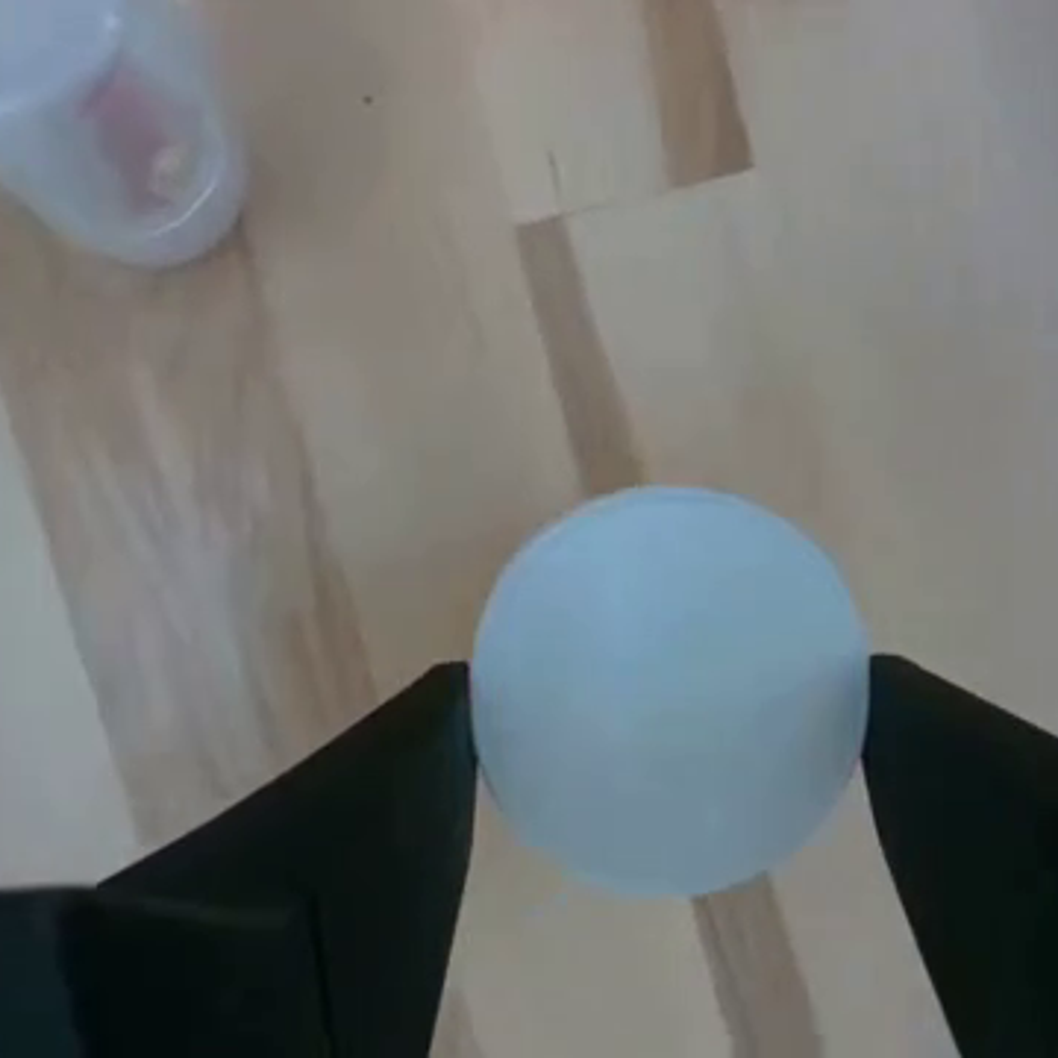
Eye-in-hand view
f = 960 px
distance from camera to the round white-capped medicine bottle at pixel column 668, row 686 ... 99 millimeters
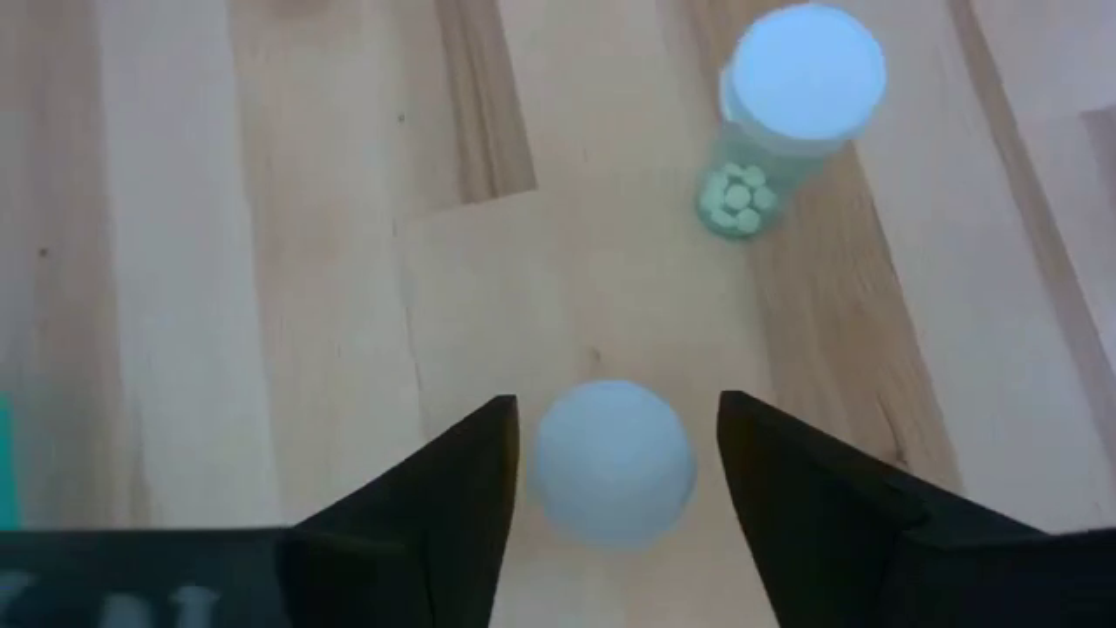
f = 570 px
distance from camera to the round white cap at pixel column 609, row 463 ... 89 millimeters
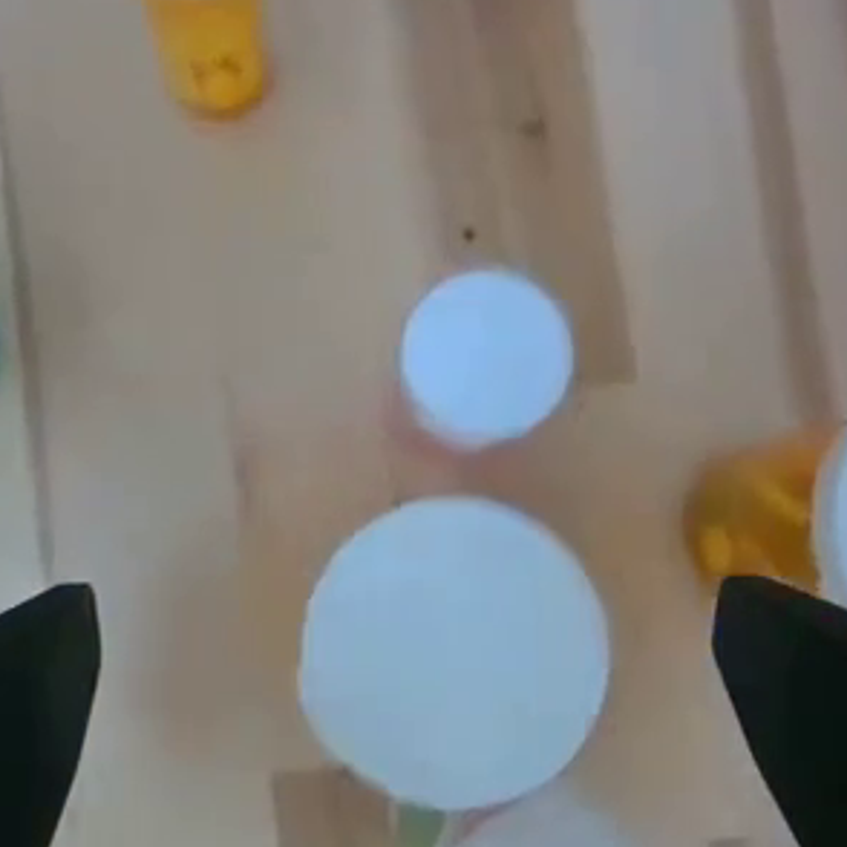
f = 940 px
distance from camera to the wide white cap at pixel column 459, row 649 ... 134 millimeters
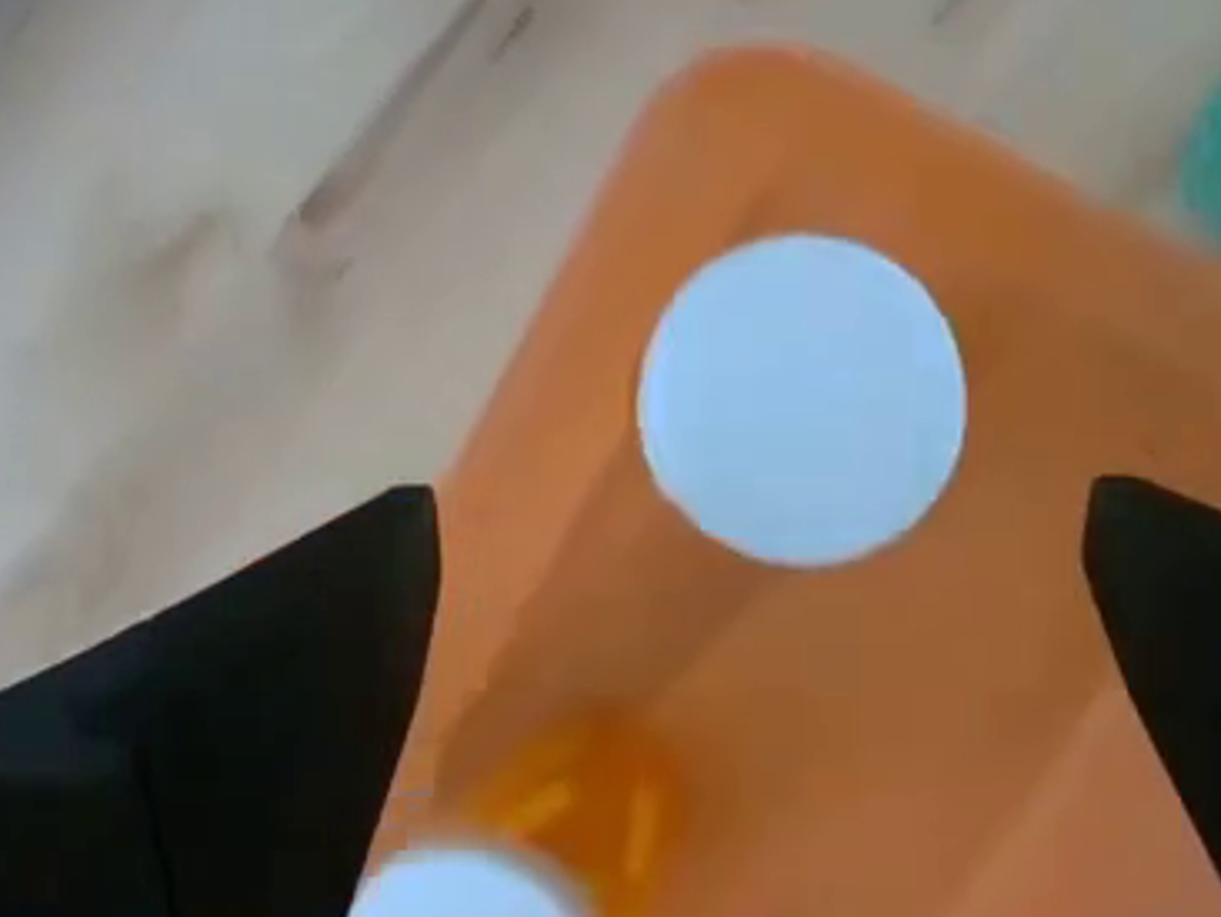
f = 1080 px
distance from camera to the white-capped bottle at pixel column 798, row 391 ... 150 millimeters
